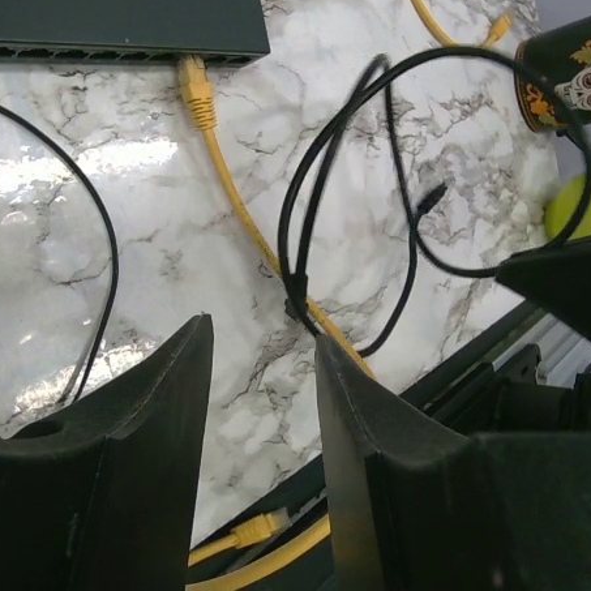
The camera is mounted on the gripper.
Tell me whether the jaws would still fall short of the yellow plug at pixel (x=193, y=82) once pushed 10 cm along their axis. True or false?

true

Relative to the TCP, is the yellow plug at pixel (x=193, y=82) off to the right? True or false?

false

